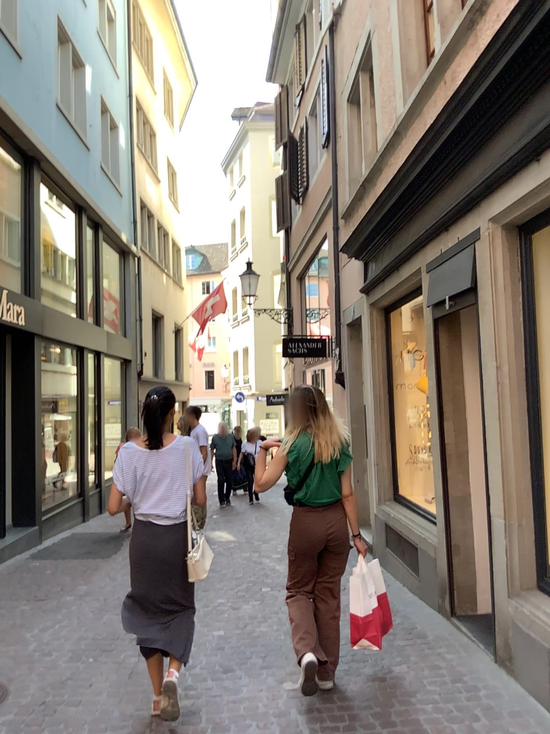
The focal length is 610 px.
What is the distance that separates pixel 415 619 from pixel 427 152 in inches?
127

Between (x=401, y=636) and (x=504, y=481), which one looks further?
(x=401, y=636)

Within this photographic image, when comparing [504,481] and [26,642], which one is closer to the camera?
[504,481]

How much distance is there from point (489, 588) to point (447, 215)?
238 cm

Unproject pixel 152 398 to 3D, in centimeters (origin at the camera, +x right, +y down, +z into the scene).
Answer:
(-62, 17, 303)

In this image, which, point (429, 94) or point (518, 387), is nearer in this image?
point (518, 387)

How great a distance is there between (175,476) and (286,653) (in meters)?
1.53

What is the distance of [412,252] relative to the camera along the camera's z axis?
4852 millimetres

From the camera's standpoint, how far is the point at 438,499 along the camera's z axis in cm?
451

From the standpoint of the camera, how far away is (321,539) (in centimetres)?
331

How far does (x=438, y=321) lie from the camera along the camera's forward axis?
4.48 meters

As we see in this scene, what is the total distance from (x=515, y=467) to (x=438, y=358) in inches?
53.5

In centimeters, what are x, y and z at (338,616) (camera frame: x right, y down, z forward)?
(34, 139, 339)

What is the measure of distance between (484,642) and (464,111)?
3185 millimetres

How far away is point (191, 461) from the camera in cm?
313

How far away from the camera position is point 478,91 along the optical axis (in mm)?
3168

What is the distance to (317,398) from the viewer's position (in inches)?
129

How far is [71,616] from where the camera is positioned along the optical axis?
15.4ft

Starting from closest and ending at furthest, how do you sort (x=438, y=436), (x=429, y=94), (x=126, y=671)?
(x=126, y=671), (x=429, y=94), (x=438, y=436)

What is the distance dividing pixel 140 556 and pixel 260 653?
1256 millimetres

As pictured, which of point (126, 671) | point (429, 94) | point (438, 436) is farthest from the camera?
point (438, 436)

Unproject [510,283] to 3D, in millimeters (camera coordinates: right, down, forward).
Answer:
(1288, -446, 3365)

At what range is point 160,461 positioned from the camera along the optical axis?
3088 mm
